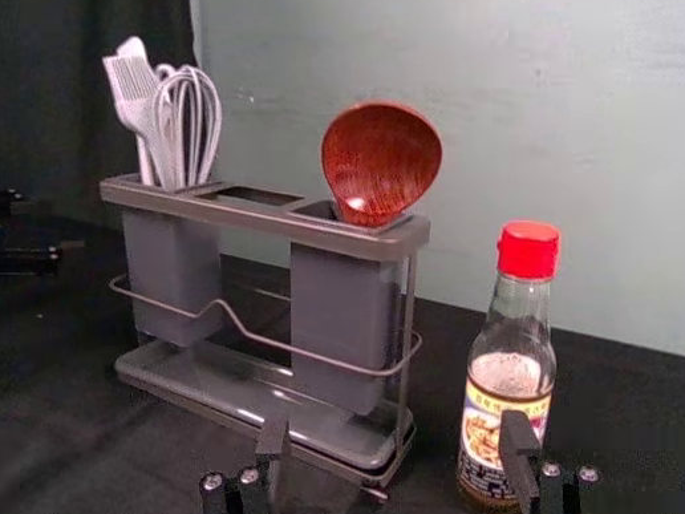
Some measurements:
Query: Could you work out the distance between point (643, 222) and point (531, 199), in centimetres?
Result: 15.8 cm
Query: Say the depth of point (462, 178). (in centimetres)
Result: 83.3 cm
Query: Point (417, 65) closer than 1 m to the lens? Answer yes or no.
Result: yes
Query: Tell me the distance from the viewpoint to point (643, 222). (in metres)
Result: 0.735 m
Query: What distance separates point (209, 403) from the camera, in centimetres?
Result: 38.1 cm
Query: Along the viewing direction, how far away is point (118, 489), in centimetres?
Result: 32.2 cm
